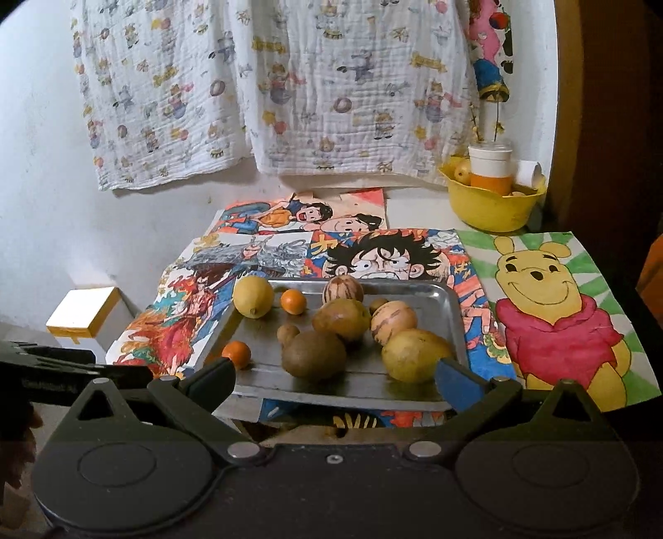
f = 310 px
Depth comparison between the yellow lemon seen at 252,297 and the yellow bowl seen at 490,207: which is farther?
The yellow bowl.
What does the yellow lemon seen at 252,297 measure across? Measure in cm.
5.6 centimetres.
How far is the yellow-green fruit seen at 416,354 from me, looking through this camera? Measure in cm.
27.9 centimetres.
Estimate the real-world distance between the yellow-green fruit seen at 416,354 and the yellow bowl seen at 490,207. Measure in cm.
32.9 centimetres.
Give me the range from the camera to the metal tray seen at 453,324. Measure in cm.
34.9 centimetres.
